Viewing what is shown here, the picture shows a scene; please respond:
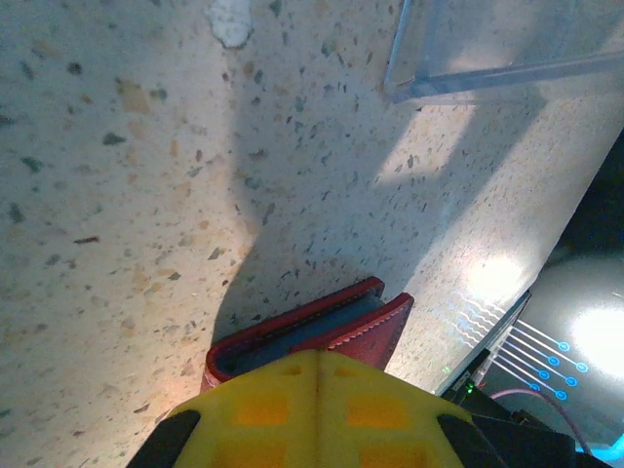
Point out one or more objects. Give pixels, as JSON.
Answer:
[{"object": "clear plastic tray", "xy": [487, 49]}]

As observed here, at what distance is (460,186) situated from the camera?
156mm

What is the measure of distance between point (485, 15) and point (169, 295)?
4.27 inches

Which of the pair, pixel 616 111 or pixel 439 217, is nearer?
pixel 439 217

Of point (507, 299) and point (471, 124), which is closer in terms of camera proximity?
point (471, 124)

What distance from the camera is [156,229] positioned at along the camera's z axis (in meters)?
0.062

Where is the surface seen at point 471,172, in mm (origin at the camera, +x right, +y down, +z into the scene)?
(66, -26, 157)

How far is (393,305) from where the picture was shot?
4.82 inches

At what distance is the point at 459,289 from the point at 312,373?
7.55 inches

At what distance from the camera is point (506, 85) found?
7.4 centimetres

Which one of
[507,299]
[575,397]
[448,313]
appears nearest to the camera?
[448,313]

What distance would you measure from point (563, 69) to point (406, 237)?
7.9 centimetres

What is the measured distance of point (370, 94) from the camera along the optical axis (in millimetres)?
85

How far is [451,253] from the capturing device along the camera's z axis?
0.633 ft

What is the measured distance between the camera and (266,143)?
70 millimetres

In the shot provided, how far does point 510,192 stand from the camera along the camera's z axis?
22.2cm

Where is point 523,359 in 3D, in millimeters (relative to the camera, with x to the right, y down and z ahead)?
(410, 244, 730)

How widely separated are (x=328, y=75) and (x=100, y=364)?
0.067 meters
